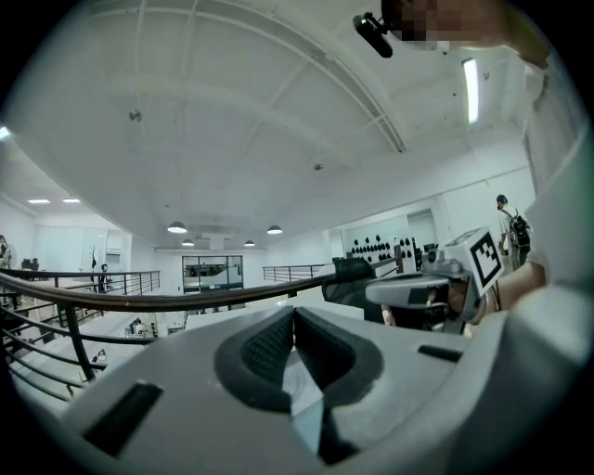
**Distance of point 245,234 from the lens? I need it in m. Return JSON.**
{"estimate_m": 6.44}

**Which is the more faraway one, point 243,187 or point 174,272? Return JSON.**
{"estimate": "point 174,272"}

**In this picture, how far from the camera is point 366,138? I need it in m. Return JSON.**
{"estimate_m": 2.45}

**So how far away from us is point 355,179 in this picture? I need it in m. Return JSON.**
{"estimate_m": 3.45}

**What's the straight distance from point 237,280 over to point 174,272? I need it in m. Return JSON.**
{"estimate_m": 3.03}

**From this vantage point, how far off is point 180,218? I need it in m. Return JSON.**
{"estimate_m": 4.79}

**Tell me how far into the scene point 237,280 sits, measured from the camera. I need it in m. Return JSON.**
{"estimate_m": 5.92}

